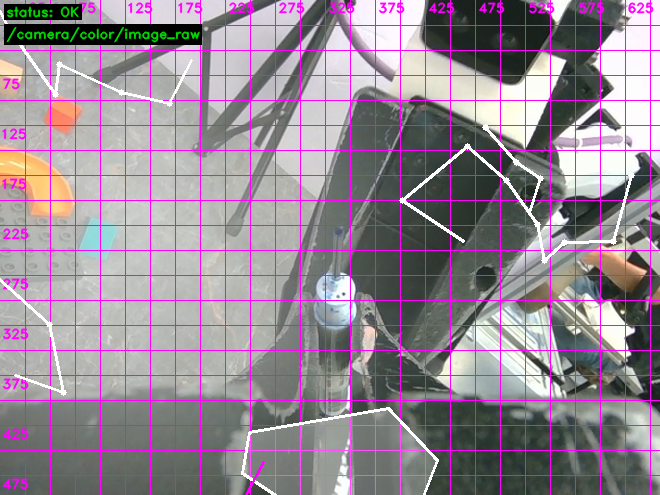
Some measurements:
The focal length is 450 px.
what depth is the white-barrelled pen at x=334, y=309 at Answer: 11.2 centimeters
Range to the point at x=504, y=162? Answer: 16.0 centimeters
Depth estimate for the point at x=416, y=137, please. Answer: 16.6 centimeters
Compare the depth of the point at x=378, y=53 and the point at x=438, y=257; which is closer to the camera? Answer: the point at x=438, y=257
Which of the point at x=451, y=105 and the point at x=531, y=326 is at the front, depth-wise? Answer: the point at x=451, y=105
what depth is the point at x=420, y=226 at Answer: 18.0 centimeters
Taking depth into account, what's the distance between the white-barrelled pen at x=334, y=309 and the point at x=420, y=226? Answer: 8.0 centimeters
